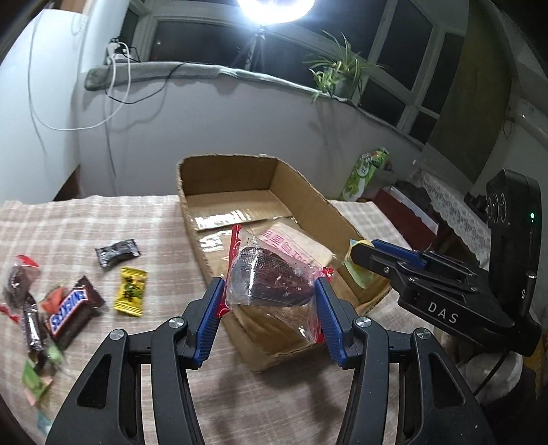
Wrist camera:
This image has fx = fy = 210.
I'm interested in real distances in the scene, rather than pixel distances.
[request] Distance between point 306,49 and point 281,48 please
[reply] 10.1 cm.
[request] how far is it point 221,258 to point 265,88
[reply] 55.6 cm.
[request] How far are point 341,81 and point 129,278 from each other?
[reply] 76.8 cm.
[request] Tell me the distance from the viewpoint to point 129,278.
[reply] 16.3 cm.
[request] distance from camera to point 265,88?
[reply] 54.1 cm.
